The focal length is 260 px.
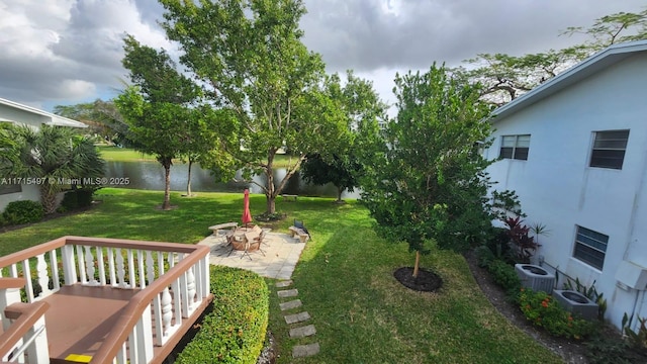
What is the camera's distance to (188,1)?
9.97 m

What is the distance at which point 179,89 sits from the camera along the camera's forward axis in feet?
35.4

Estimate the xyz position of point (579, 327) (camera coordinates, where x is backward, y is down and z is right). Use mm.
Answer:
(-5109, 2810, 4965)

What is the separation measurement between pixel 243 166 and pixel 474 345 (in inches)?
373

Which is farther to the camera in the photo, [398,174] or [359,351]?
[398,174]

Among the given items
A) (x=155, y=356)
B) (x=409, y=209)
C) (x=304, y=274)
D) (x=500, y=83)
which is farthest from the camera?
(x=500, y=83)

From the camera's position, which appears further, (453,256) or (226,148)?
(226,148)

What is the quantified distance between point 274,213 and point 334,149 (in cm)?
433

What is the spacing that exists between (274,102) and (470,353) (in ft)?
33.5

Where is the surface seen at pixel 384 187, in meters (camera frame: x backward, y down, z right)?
(-6.36, 0.13, 1.48)

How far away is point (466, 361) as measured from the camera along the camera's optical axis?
182 inches

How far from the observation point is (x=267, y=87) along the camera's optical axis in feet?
35.0

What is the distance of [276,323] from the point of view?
530 centimetres

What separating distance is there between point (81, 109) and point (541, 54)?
82.8 metres

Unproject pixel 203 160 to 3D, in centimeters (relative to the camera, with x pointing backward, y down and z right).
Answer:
(-1006, -83, -457)

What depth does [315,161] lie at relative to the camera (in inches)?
643

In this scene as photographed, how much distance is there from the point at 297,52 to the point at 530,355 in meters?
11.4

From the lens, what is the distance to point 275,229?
11.4m

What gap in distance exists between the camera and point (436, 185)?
633 centimetres

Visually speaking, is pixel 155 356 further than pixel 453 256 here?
No

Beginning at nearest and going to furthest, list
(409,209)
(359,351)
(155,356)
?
(155,356)
(359,351)
(409,209)

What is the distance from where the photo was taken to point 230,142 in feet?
32.9

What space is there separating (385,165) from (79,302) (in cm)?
619
